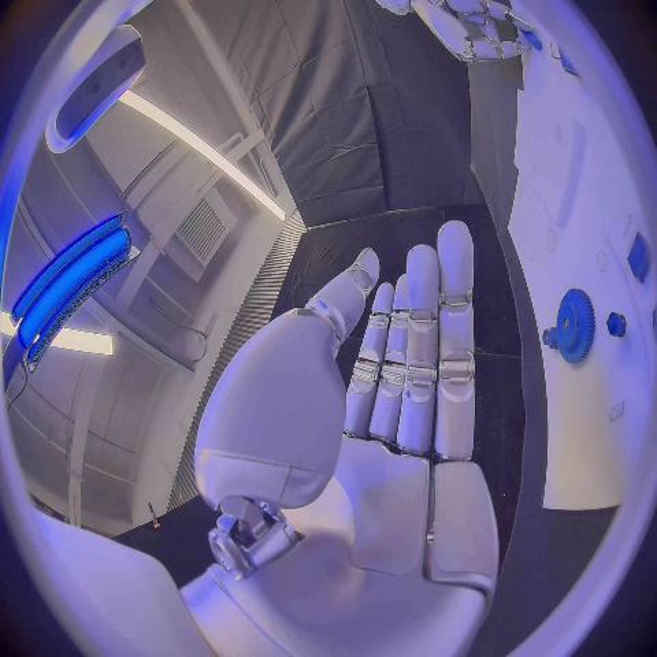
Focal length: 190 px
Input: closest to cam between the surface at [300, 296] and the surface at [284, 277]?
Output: The surface at [300, 296].
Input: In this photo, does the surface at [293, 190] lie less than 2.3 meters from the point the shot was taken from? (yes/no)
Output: Yes.
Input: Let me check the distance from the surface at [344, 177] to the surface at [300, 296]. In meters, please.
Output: Approximately 0.74 meters.
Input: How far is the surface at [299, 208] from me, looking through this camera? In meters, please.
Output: Approximately 1.38 meters.
